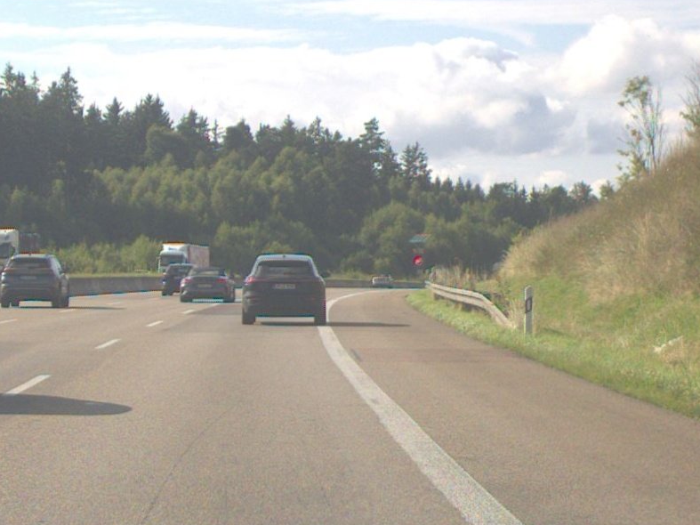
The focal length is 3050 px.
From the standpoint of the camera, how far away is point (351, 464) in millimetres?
21980

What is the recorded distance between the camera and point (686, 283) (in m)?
63.4

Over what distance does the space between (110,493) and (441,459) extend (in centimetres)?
415

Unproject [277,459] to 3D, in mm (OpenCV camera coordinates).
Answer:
(-540, 1445, 22483)

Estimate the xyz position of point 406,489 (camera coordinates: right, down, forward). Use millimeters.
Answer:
(368, 1462, 19770)

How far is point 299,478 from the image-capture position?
67.2 ft

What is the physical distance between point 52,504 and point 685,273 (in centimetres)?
4714

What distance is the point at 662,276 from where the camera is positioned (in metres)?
69.2

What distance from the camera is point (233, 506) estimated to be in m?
18.3

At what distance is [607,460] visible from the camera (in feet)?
74.8

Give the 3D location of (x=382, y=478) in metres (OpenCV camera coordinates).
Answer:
(0.22, 1.45, 20.63)

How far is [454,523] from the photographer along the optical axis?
17405 mm

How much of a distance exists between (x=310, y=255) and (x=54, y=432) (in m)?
43.3

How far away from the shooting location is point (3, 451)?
23.2 metres

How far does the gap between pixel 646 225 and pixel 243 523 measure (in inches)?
2241

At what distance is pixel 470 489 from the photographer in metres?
19.8
